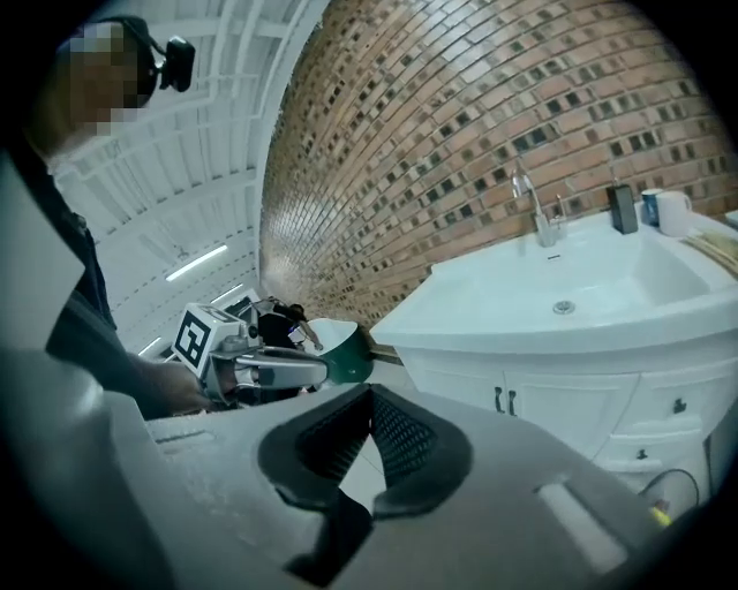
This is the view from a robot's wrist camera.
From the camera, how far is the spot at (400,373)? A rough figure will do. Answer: That's 155 cm.
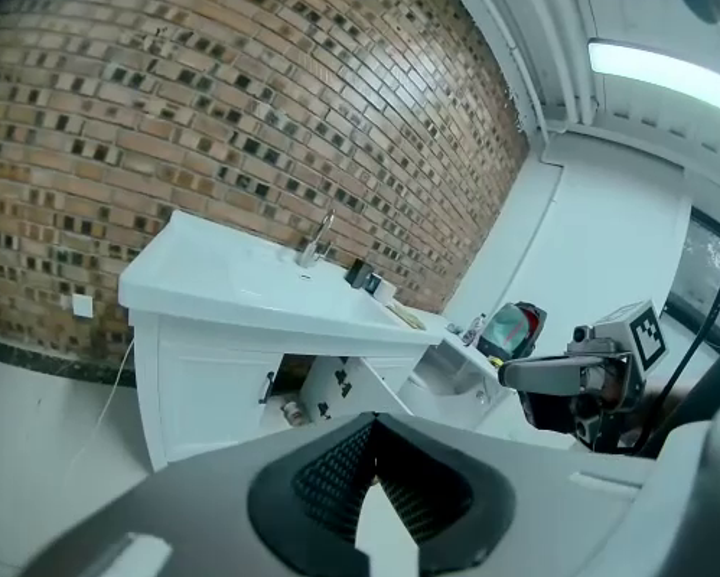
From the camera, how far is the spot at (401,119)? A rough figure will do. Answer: That's 86 cm.
